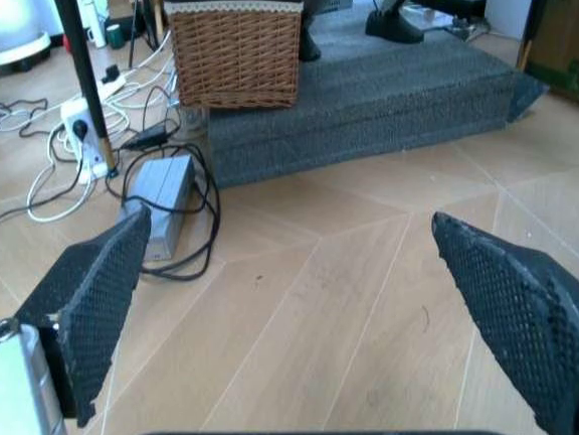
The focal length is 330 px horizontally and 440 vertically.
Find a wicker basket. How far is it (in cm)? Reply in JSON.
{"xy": [234, 39], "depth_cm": 73.9}
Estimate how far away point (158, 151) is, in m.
1.02
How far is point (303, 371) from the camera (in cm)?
49.4
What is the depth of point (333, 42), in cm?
110.8
